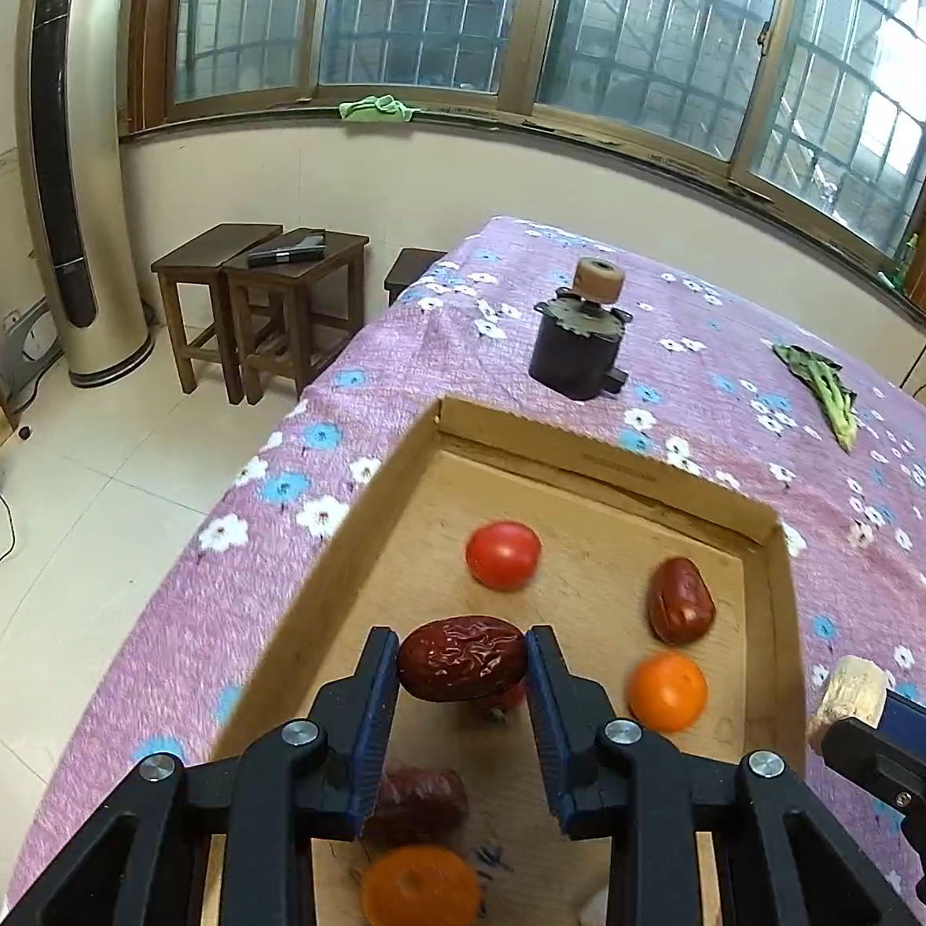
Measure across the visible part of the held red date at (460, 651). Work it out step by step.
Actual span ~ 2.1 cm
Edge pixels: (456, 617), (467, 700)
Apparent span = sqrt((467 - 456)**2 + (700 - 617)**2) = 84 px
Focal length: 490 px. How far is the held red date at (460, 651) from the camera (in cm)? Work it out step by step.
Distance from the camera = focal length * actual span / apparent span = 490 * 2.1 / 84 = 12.2 cm
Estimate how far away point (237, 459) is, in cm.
125.3
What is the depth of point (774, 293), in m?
1.033
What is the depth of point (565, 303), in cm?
31.4
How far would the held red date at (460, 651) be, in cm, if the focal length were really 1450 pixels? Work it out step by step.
Distance from the camera = focal length * actual span / apparent span = 1450 * 2.1 / 84 = 36.2 cm
